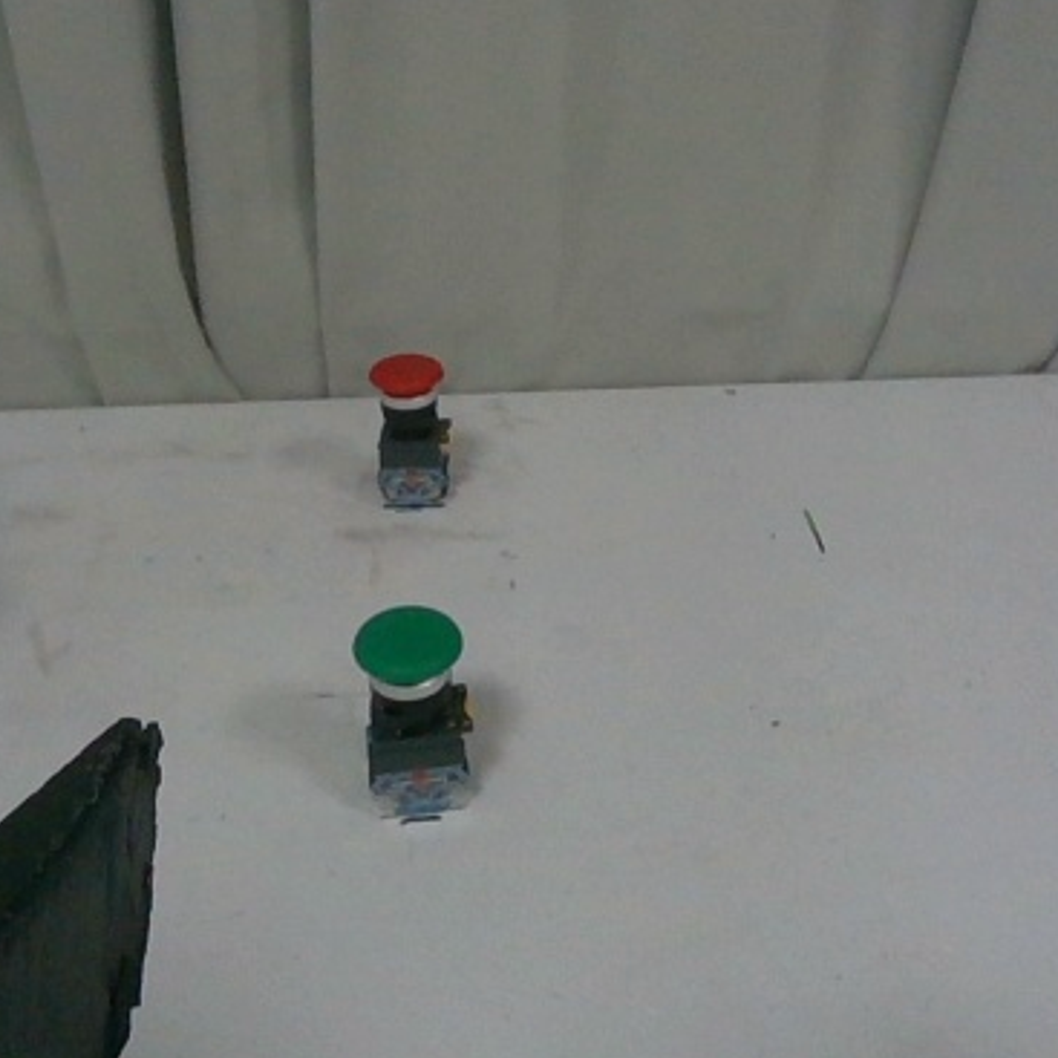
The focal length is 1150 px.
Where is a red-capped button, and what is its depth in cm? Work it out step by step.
Position in the image: (407, 379)
Edges: (370, 376), (442, 376)
Size in pixels = 442 - 370 = 72 px
Actual size ≈ 3.7 cm
Distance = focal length · actual size / size in pixels = 1150 · 3.7 / 72 = 59.1 cm
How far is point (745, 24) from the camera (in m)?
0.580
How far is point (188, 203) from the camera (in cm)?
63.8
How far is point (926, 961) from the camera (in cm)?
37.2
